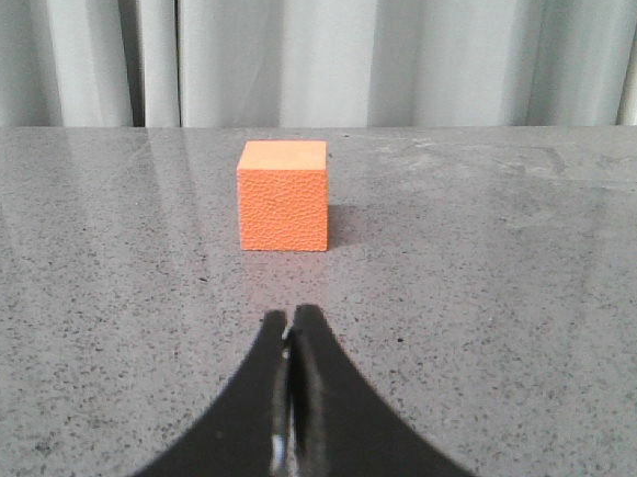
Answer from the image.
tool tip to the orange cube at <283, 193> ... 24.4 centimetres
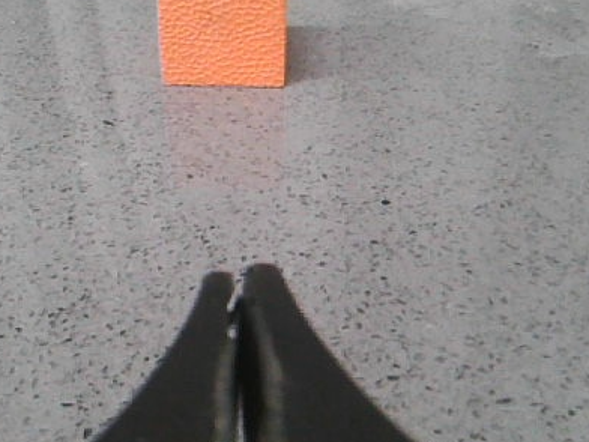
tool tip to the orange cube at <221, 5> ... 24.1 centimetres
